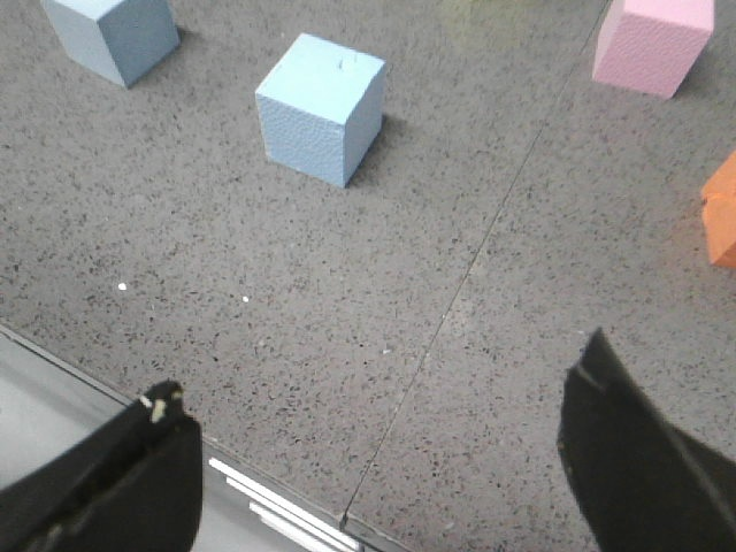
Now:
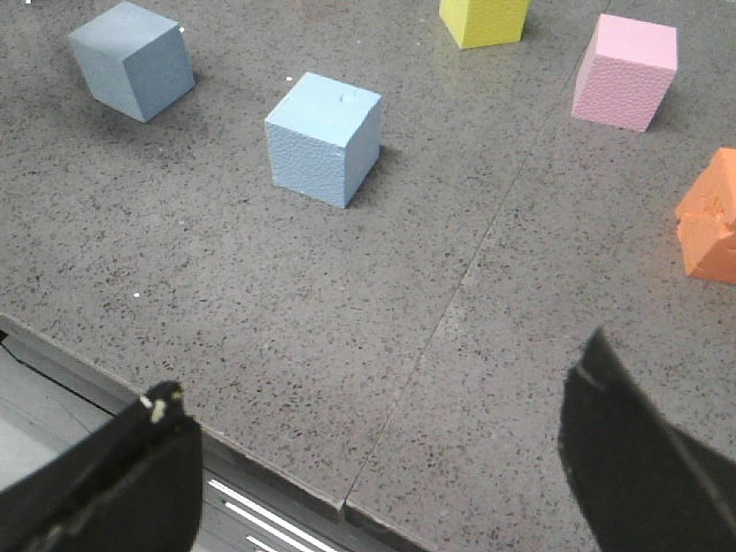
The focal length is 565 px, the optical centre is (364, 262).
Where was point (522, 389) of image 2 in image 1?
[533, 391]
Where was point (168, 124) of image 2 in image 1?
[152, 90]
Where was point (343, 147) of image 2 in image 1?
[342, 124]
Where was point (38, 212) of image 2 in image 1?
[14, 192]
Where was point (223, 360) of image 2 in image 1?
[216, 359]
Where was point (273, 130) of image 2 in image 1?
[265, 103]
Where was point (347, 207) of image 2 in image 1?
[347, 186]
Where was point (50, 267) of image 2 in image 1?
[29, 255]
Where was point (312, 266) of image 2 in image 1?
[309, 253]
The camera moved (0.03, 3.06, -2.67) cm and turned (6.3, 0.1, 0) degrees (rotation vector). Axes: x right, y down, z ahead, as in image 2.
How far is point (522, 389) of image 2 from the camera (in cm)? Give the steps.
In image 1: (533, 391)
Lens distortion: small
Corrected for the turn = (533, 391) rotated by (-6.3, -0.1, 0) degrees = (537, 458)
Parallax in y = 458 − 389 = 69 px
Pixels from centre = 458 − 262 = 196 px
Depth = (focal length × move down − pixels from centre × move ahead) ÷ parallax = (565 × 3.06 − 196 × (-2.67)) ÷ 69 = (1728.9 − (-523.32)) ÷ 69 = 2252.22 ÷ 69 = 32.6 cm
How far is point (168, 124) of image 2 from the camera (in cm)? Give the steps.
In image 1: (152, 90)
Lens distortion: small
Corrected for the turn = (152, 90) rotated by (-6.3, -0.1, 0) degrees = (157, 156)
Parallax in y = 156 − 124 = 32 px
Pixels from centre = 156 − 262 = -106 px
Depth = (focal length × move down − pixels from centre × move ahead) ÷ parallax = (565 × 3.06 − (-106) × (-2.67)) ÷ 32 = (1728.9 − 283.02) ÷ 32 = 1445.88 ÷ 32 = 45.2 cm
